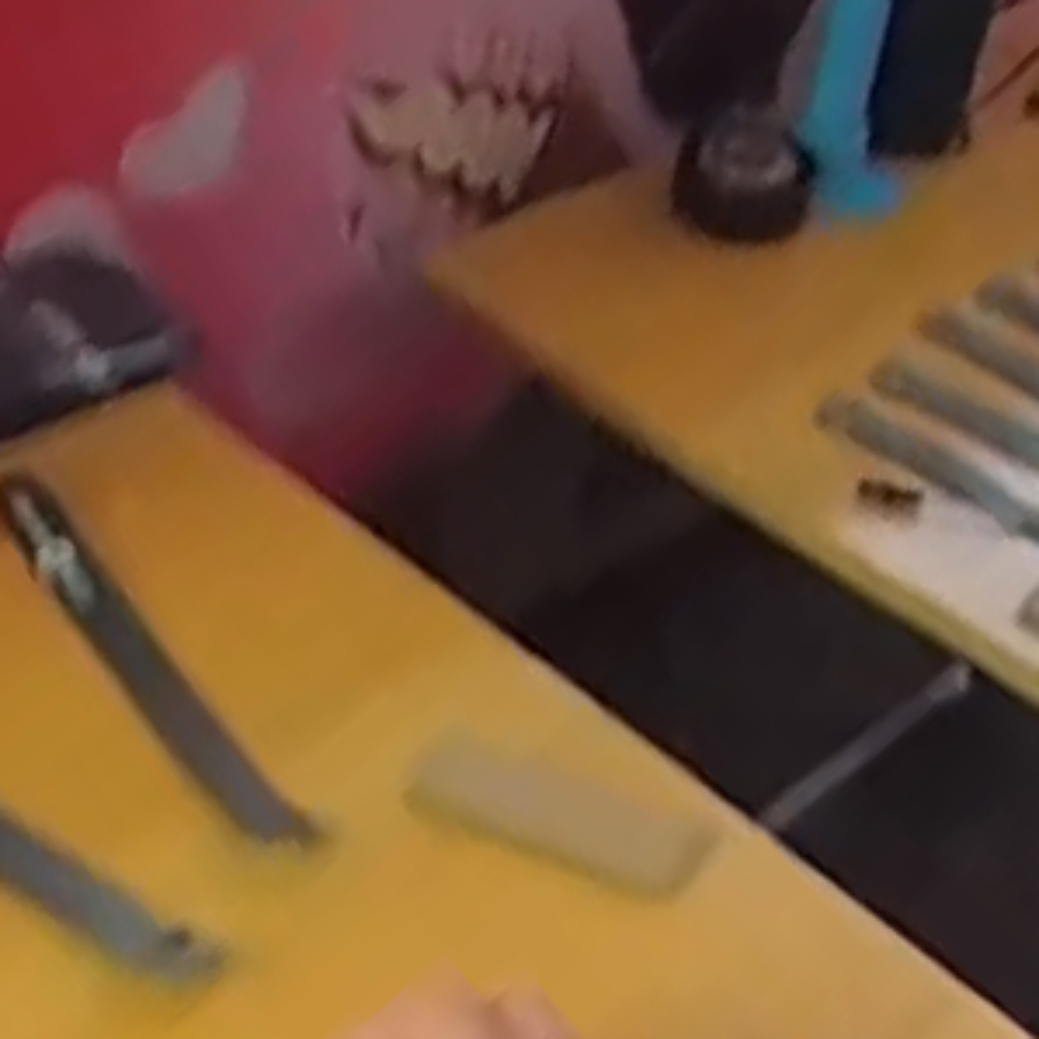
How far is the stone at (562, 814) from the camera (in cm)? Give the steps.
Edges: (415, 763), (699, 869)
Real span ~ 9.1 cm
Apparent span = sqrt((699 - 415)**2 + (869 - 763)**2) = 303 px
Focal length ~ 1950 px
Distance from the camera = focal length * real span / apparent span = 1950 * 9.1 / 303 = 58.6 cm
